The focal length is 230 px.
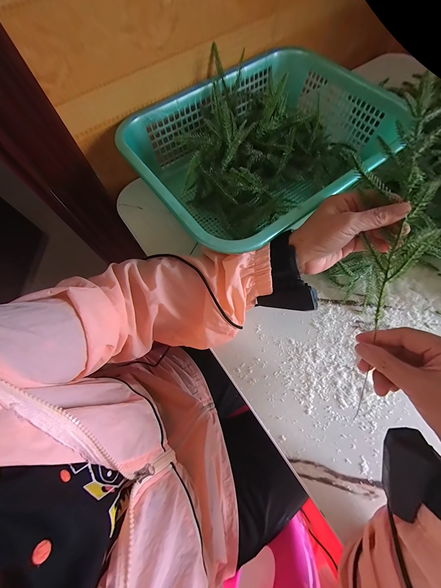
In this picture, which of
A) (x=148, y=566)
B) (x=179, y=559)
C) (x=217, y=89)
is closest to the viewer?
(x=148, y=566)

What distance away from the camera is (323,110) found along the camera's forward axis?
42.8 centimetres

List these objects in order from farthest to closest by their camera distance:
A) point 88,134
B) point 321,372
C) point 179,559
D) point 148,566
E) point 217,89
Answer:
point 217,89, point 88,134, point 321,372, point 179,559, point 148,566

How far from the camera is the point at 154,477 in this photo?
0.792 feet

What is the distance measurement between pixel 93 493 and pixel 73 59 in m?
0.46

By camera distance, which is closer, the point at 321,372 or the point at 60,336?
the point at 60,336

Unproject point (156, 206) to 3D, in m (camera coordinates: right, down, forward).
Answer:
(-0.116, -0.158, 0.413)

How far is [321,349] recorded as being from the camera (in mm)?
311

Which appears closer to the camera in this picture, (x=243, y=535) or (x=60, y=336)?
(x=60, y=336)

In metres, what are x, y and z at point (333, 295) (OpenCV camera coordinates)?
(0.169, 0.002, 0.342)

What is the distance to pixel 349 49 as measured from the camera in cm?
53.8

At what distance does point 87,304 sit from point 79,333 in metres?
0.03

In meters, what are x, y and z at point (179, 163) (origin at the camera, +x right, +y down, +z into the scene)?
(-0.078, -0.246, 0.432)

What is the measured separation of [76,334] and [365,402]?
34.2 cm

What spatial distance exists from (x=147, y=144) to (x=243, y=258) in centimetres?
28.3

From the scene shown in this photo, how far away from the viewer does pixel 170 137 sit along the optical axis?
39.7cm

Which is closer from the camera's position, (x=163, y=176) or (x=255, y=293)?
(x=255, y=293)

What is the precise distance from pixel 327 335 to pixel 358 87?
0.41 metres

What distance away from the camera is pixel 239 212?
34.3 cm

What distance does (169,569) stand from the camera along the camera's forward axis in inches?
7.64

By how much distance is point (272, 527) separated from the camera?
0.40 metres

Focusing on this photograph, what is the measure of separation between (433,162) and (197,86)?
0.41 meters

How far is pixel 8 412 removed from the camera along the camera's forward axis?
0.517 ft
